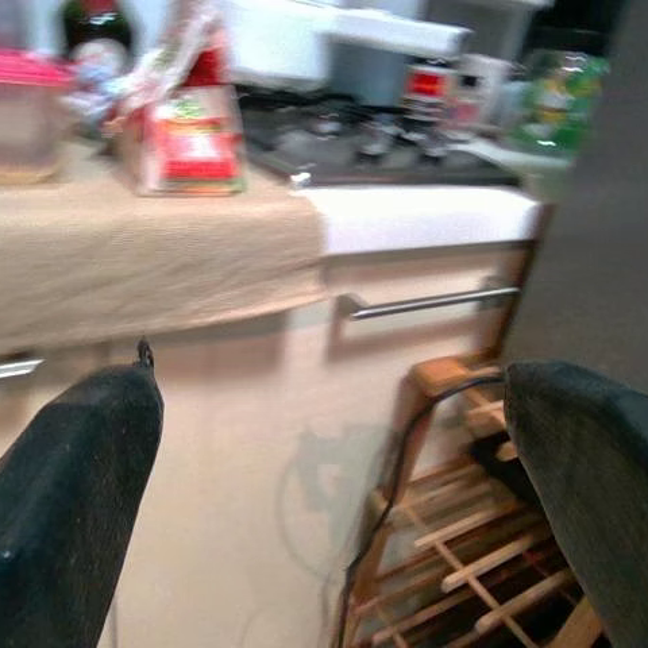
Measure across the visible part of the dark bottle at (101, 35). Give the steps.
Physical size ≈ 8.1 cm
Edges: (65, 35), (132, 35)
Apparent size = 132 - 65 = 67 px
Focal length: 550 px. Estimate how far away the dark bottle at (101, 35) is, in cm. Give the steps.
Distance from the camera = focal length * physical size / apparent size = 550 * 8.1 / 67 = 66.5 cm
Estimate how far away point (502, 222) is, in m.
0.49
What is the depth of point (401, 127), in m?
0.62
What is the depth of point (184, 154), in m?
0.35
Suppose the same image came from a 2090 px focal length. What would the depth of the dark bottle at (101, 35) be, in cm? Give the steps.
Distance from the camera = focal length * physical size / apparent size = 2090 * 8.1 / 67 = 252.7 cm
